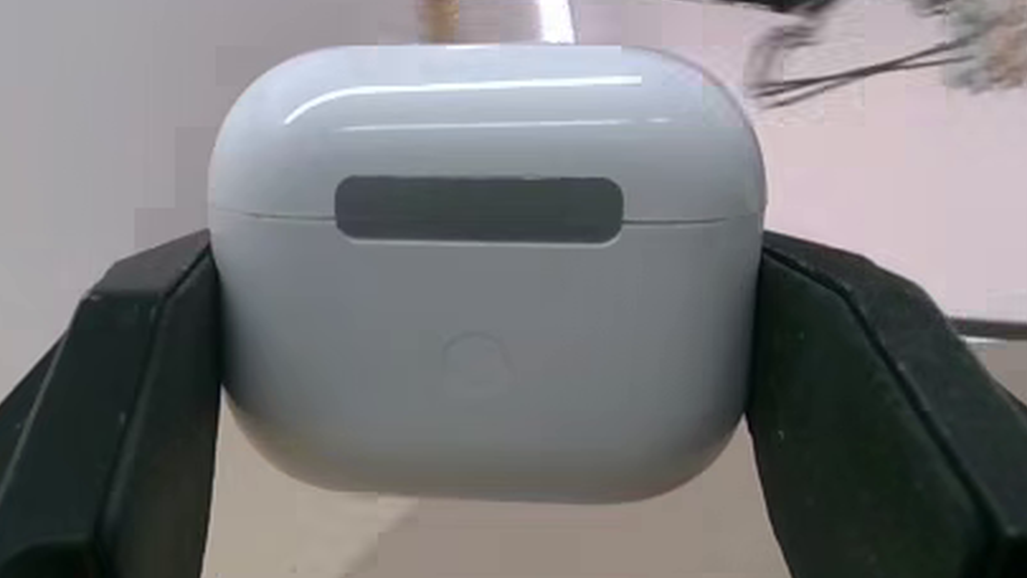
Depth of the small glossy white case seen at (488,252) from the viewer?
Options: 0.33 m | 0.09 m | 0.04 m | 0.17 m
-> 0.09 m
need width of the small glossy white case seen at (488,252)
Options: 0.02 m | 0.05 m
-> 0.05 m
